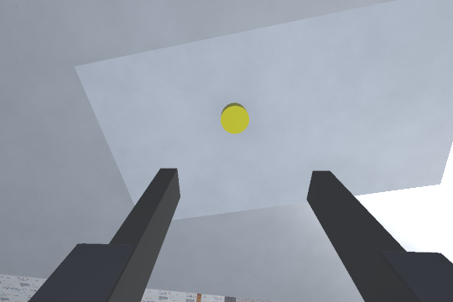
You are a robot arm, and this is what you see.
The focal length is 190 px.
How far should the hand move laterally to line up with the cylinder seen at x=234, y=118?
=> left 0.2 inches
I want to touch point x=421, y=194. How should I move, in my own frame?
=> right 10.6 inches; down 3.8 inches; forward 5.0 inches
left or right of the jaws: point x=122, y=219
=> left
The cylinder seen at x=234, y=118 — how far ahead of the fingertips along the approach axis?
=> 4.0 inches
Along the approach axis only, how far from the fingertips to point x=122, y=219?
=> 4.7 inches
